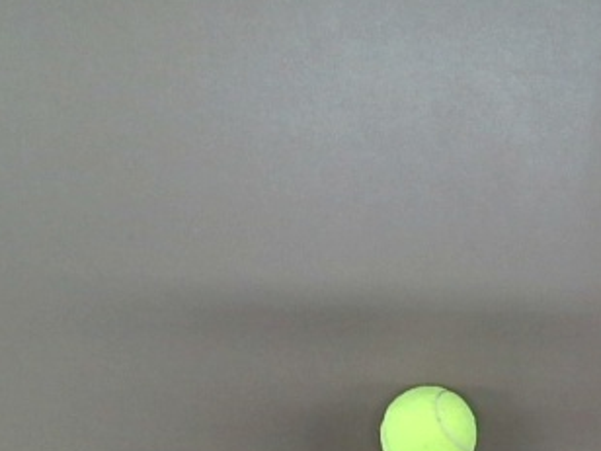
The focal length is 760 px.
Query: Where in the image do you see a ball, and how far from the camera (in cm)? (Use n/a if it's out of view.)
Result: (428, 434), 45.1 centimetres
Query: Tell me the distance from the viewpoint to the spot at (482, 104).
Result: About 50.4 centimetres
Query: I want to know how far the spot at (215, 122) is from the camera.
Result: About 53.2 centimetres
